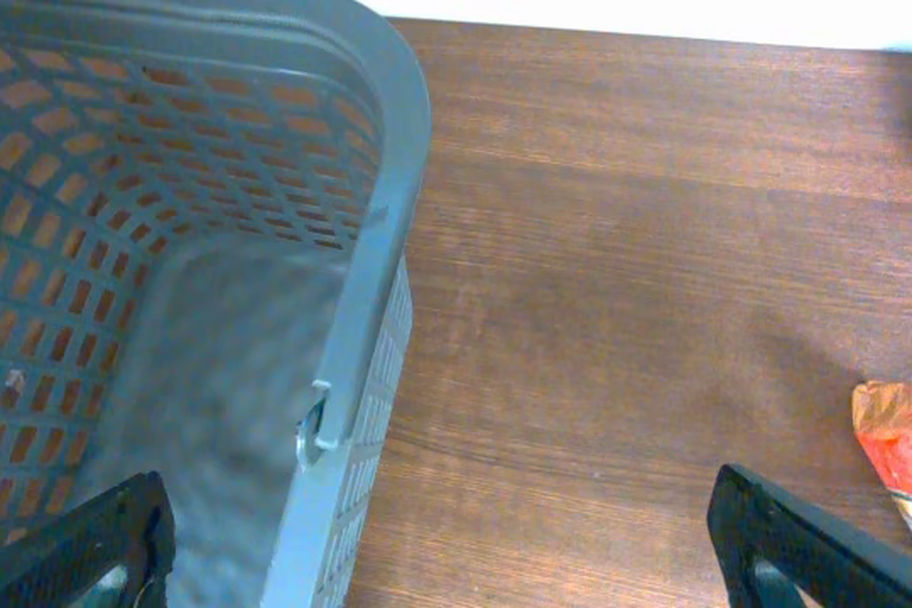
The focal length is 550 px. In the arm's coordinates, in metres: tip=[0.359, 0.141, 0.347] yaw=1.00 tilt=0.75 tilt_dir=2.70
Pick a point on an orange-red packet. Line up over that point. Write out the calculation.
Orange-red packet: pixel (909, 429)
Where the gripper would land: (493, 472)
Gap right in the picture ≈ 0.278 m
Gap up in the picture ≈ 0.029 m
Picture right, in the arm's axes = (cos(yaw), sin(yaw)) = (cos(1.00), sin(1.00)) = (0.540, 0.841)
Picture up, in the arm's axes = (-sin(yaw), cos(yaw)) = (-0.841, 0.540)
Move = gap right × picture right + gap up × picture up = 0.278 × (0.540, 0.841) + 0.029 × (-0.841, 0.540) = (0.126, 0.249) m
New position = tip + move = (0.359, 0.141) + (0.126, 0.249) = (0.485, 0.390) m
Distance to move = √(0.126² + 0.249²) = 0.279 m
Lined up already (within 0.02 m)? 0.279 ≥ 0.02, so no
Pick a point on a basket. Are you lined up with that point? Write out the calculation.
Basket: pixel (166, 149)
Where the gripper would land: (493, 472)
Gap right in the picture ≈ -0.202 m
Gap up in the picture ≈ 0.200 m
Picture right, in the arm's axes = (cos(yaw), sin(yaw)) = (cos(1.00), sin(1.00)) = (0.540, 0.841)
Picture up, in the arm's axes = (-sin(yaw), cos(yaw)) = (-0.841, 0.540)
Move = gap right × picture right + gap up × picture up = -0.202 × (0.540, 0.841) + 0.200 × (-0.841, 0.540) = (-0.277, -0.062) m
New position = tip + move = (0.359, 0.141) + (-0.277, -0.062) = (0.082, 0.079) m
Distance to move = √((-0.277)² + (-0.062)²) = 0.284 m
Lined up (within 0.02 m)? 0.284 ≥ 0.02, so no
